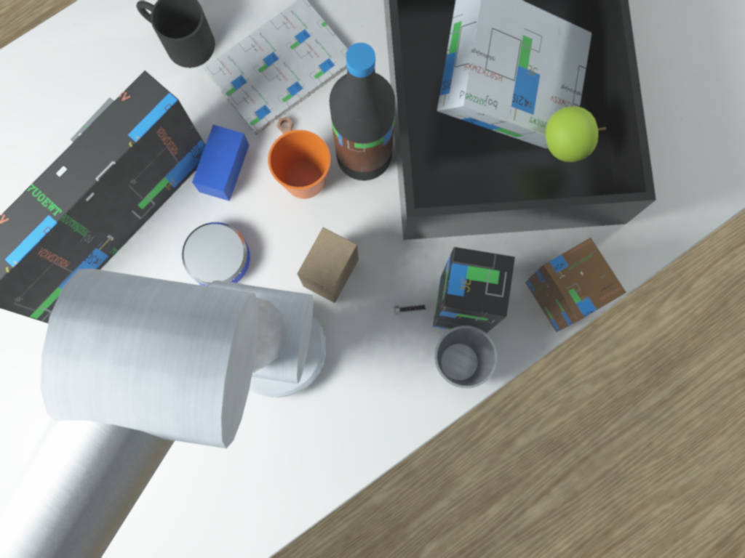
Is the camera closer to the box at 473,290 than to the can at 215,253? (Y/N)
Answer: Y
the depth at the bottle at 362,116?
Answer: 91cm
The mug at 179,26 is how far from the camera?
Answer: 115cm
what is distance of the surface at 350,260 to the camera
Answer: 102cm
